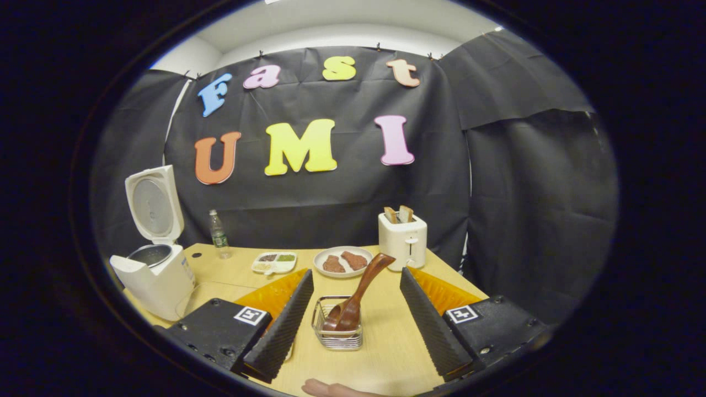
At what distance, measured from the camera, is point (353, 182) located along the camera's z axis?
32.04 inches

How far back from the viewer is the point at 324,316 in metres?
0.257

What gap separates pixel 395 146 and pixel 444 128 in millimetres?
350

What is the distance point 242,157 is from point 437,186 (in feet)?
3.314

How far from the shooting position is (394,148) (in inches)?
32.06

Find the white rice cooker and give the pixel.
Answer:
[154,275]

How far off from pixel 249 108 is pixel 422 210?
1124 millimetres

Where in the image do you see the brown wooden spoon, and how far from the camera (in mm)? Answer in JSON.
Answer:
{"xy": [357, 295], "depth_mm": 240}

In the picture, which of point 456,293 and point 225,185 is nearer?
point 456,293

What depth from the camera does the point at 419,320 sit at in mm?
87

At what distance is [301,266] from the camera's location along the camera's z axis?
0.551 metres

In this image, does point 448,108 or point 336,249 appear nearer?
point 336,249

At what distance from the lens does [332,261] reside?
564mm

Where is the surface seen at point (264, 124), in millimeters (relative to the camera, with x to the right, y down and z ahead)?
(-468, -454, 759)

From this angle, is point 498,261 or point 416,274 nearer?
point 416,274

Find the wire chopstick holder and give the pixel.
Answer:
[337, 337]

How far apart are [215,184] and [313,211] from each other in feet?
1.824

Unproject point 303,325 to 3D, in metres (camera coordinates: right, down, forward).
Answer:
(-0.105, 0.290, 0.271)

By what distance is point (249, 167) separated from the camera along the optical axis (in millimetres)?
751

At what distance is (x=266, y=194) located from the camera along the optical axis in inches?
30.49
